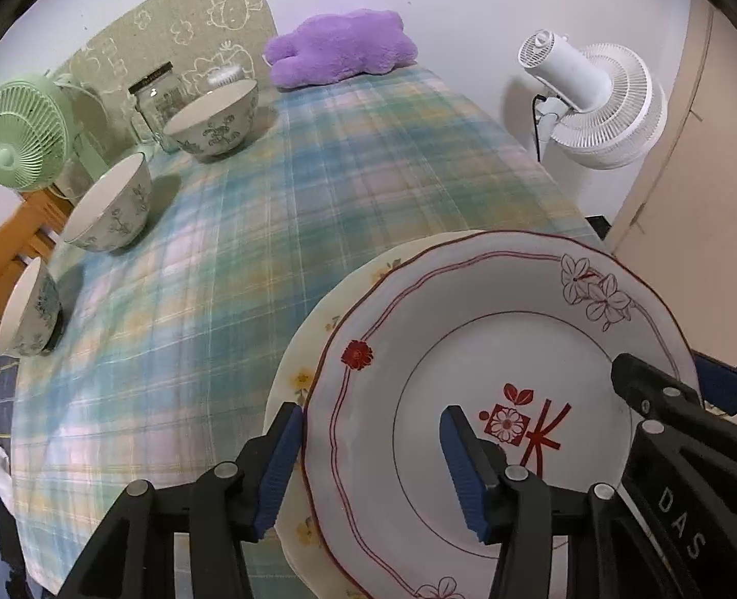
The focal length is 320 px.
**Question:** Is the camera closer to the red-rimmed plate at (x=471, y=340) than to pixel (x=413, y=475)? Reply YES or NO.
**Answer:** NO

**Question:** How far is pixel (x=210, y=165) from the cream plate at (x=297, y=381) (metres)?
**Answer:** around 0.322 metres

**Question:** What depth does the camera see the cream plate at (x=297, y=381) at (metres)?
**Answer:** around 0.128 metres

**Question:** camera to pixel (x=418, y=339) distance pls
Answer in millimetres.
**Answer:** around 129 millimetres

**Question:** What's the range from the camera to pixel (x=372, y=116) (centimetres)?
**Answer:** around 31.8 centimetres

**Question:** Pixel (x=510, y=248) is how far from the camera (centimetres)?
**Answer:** around 13.0 centimetres

